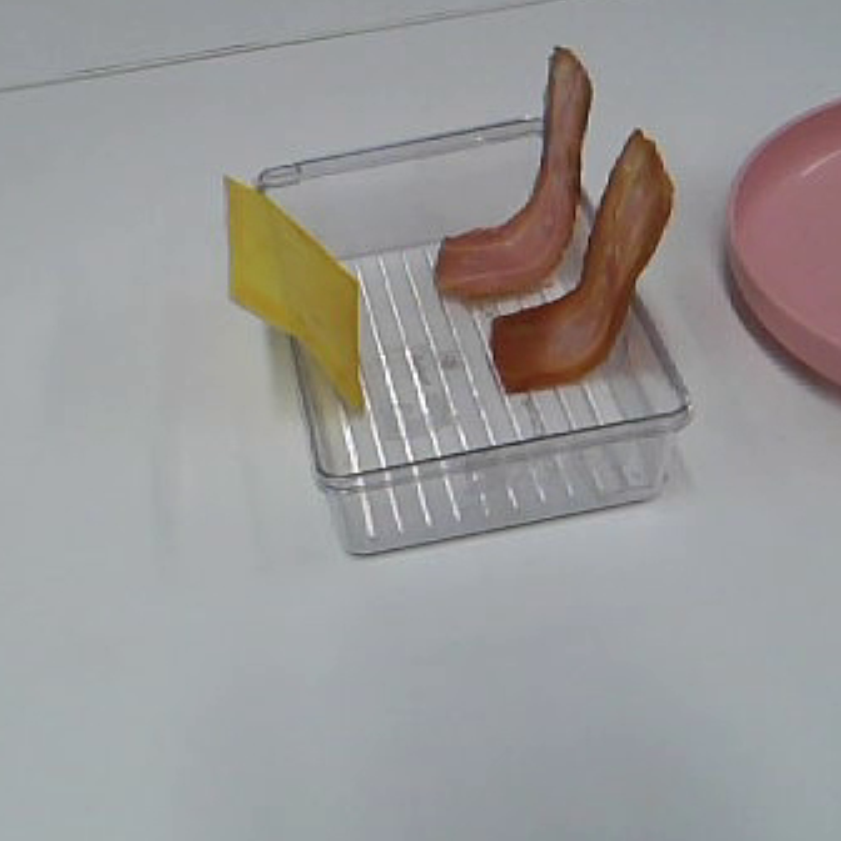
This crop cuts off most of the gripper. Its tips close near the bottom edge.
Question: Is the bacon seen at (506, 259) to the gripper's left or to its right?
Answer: right

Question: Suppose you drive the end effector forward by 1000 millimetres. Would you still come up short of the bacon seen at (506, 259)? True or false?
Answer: false

